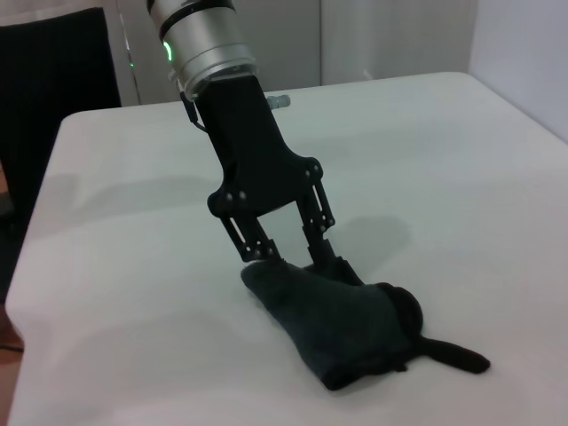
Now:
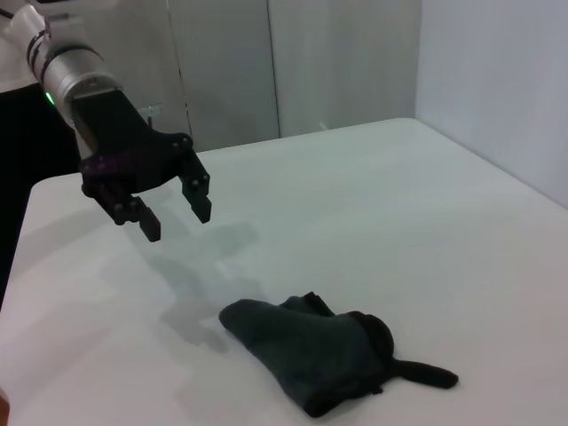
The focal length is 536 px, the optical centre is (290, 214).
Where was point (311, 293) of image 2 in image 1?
[340, 258]
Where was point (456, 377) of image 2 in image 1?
[488, 362]
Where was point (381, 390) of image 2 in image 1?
[405, 369]
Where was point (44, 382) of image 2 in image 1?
[62, 328]
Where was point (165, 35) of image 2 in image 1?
out of view
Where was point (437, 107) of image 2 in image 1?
[494, 62]
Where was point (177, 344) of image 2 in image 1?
[197, 301]
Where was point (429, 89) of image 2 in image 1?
[487, 41]
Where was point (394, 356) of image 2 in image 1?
[422, 333]
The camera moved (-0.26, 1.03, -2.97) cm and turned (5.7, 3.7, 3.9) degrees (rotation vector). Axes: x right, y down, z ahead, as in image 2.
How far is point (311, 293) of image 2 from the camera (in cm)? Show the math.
Same point in image 1: (340, 258)
Lens distortion: small
With the camera's turn undone = (340, 258) rotated by (-5.7, -3.7, -3.9) degrees = (310, 310)
Parallax in y = 310 - 293 = 17 px
Pixels from centre = 310 - 214 = 96 px
Depth = (focal length * move down - pixels from centre * move ahead) / parallax = (536 * 1.03 - 96 * (-2.97)) / 17 = (552.08 - (-285.12)) / 17 = 837.2 / 17 = 49.2 cm
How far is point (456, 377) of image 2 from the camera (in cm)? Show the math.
Same point in image 1: (488, 362)
Lens distortion: small
With the camera's turn undone = (488, 362) rotated by (-5.7, -3.7, -3.9) degrees = (467, 404)
Parallax in y = 404 - 377 = 27 px
Pixels from centre = 404 - 214 = 190 px
Depth = (focal length * move down - pixels from centre * move ahead) / parallax = (536 * 1.03 - 190 * (-2.97)) / 27 = (552.08 - (-564.3)) / 27 = 1116.38 / 27 = 41.3 cm
